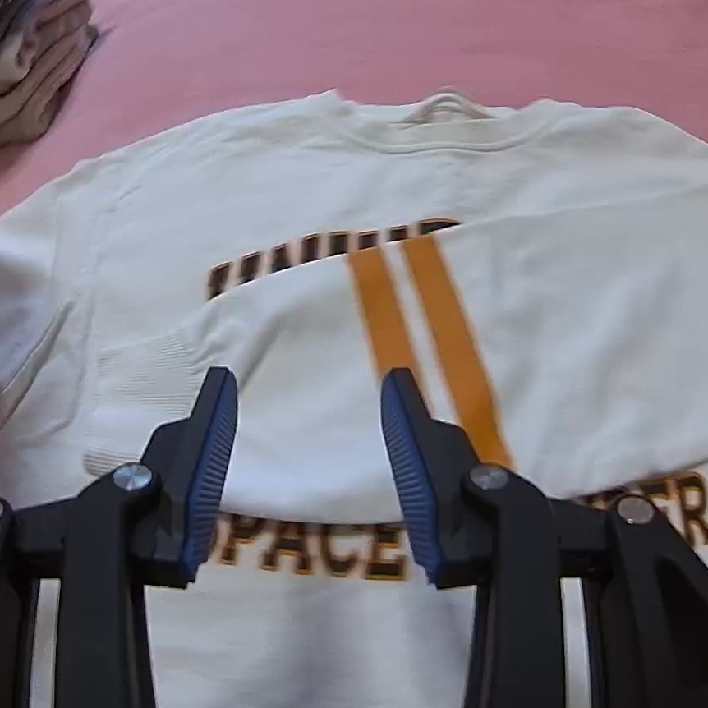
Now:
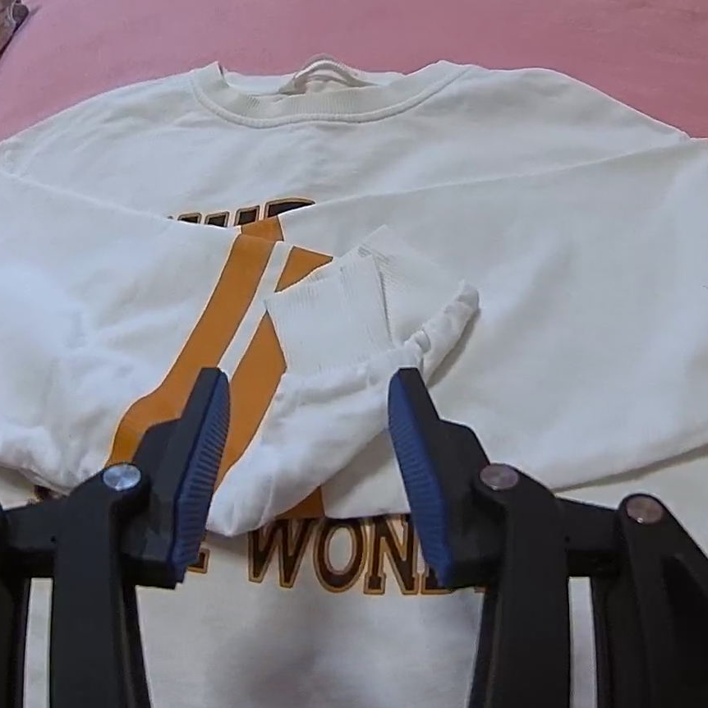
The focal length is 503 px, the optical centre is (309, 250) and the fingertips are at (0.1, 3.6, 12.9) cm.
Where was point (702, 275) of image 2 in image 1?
out of view
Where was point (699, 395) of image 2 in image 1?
out of view
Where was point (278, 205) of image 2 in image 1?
[429, 224]
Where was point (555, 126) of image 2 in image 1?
[647, 158]
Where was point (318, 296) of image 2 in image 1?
[484, 305]
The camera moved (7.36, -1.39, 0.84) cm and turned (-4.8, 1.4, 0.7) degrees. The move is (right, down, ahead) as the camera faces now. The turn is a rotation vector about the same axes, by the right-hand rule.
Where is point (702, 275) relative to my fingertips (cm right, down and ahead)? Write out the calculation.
In image 1: out of view, so can't triangulate
Depth by eye ≈ 19.6 cm
Right of the camera ≈ 19.8 cm
Down from the camera ≈ 1.3 cm
From the fingertips = (right, down, depth) - fingertips = (19.8, 1.3, 19.6) - (0.1, 3.6, 12.9) = (19.7, -2.3, 6.7) cm
If I closed now, would that point be between the fingertips? no
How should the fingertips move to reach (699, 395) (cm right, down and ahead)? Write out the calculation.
In image 1: out of view, so can't triangulate
Depth by eye ≈ 16.1 cm
Right of the camera ≈ 16.8 cm
Down from the camera ≈ 6.2 cm
From the fingertips = (right, down, depth) - fingertips = (16.8, 6.2, 16.1) - (0.1, 3.6, 12.9) = (16.7, 2.6, 3.2) cm
If I closed now, would that point be between the fingertips? no
